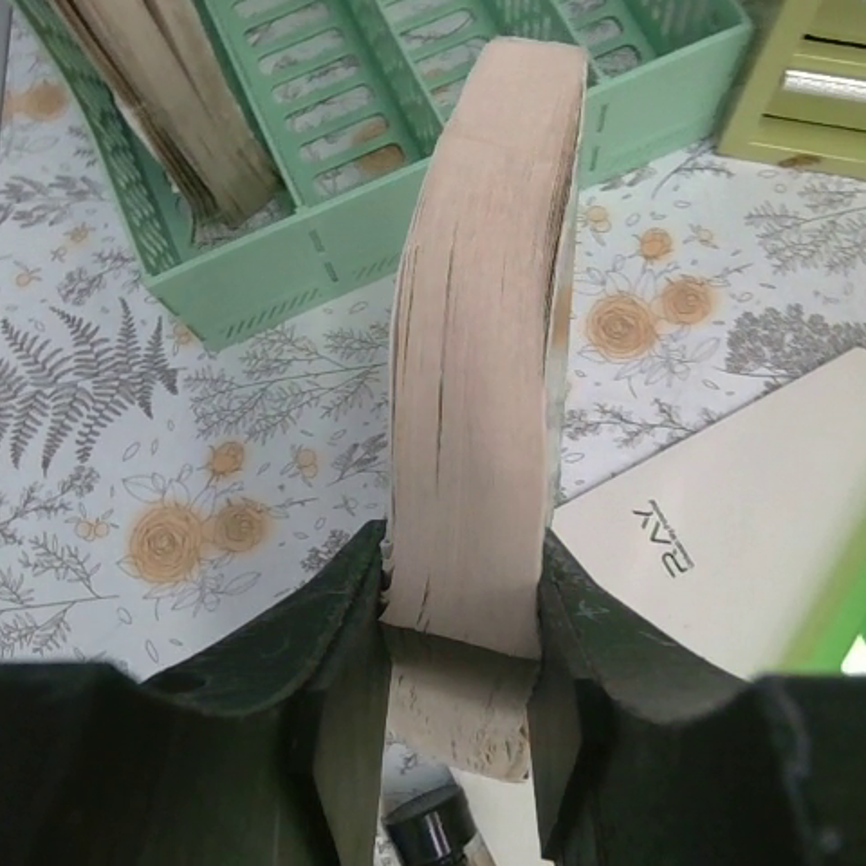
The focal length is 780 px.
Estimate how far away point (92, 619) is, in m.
0.416
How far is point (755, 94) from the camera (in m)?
0.410
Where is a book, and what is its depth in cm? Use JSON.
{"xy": [143, 40], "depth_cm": 31.4}
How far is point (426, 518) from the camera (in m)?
0.122
